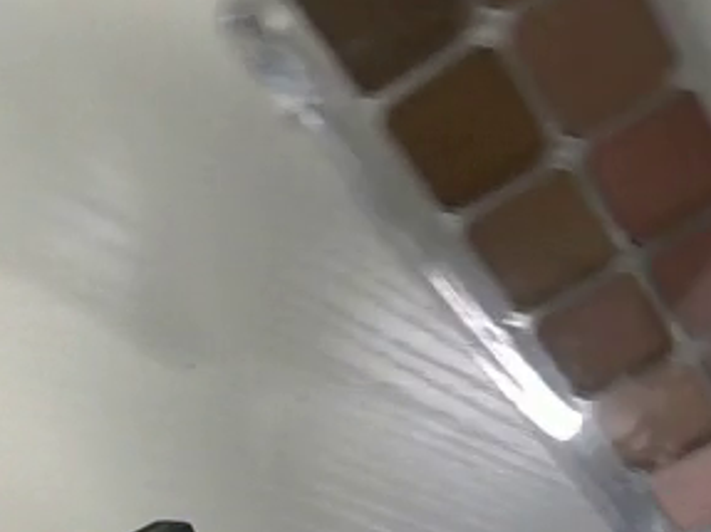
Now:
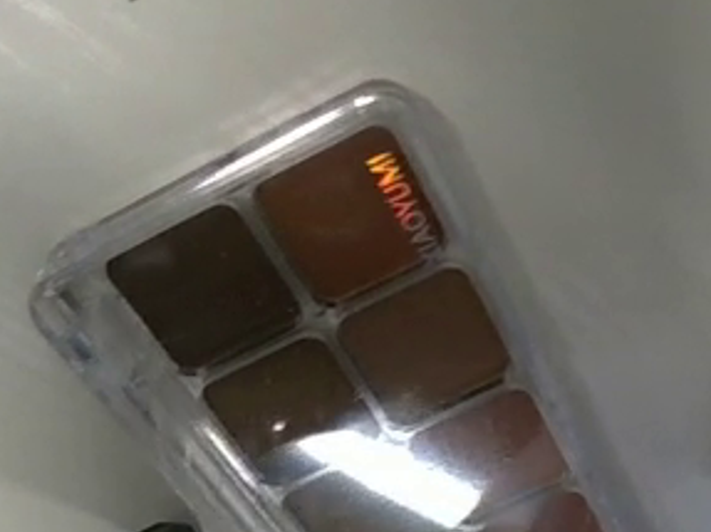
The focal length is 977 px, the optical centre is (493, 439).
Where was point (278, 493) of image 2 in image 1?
[462, 219]
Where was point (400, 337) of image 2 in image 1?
[569, 38]
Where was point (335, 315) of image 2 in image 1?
[504, 18]
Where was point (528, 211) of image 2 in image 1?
out of view
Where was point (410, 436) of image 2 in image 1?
[584, 147]
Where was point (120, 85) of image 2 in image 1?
out of view
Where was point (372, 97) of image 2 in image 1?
out of view
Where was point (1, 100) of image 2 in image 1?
out of view
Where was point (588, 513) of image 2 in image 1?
out of view
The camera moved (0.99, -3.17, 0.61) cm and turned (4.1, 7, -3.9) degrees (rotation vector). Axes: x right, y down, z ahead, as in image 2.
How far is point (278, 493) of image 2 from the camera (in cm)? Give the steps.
Match in image 1: (462, 219)
Lens distortion: small
With the camera's turn undone = (462, 219) rotated by (-4.1, -7, 3.9) degrees = (355, 284)
Parallax in y = 284 - 493 = -209 px
Pixels from centre = 284 - 439 = -155 px
Depth = (focal length * move down - pixels from centre * move ahead) / parallax = (977 * (-3.17) - (-155) * 0.61) / (-209) = (-3097.09 - (-94.55)) / (-209) = -3002.54 / (-209) = 14.4 cm
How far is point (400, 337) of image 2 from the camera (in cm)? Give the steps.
Match in image 1: (569, 38)
Lens distortion: small
With the camera's turn undone = (569, 38) rotated by (-4.1, -7, 3.9) degrees = (473, 121)
Parallax in y = 121 - 337 = -216 px
Pixels from centre = 121 - 439 = -318 px
Depth = (focal length * move down - pixels from centre * move ahead) / parallax = (977 * (-3.17) - (-318) * 0.61) / (-216) = (-3097.09 - (-193.98)) / (-216) = -2903.11 / (-216) = 13.4 cm
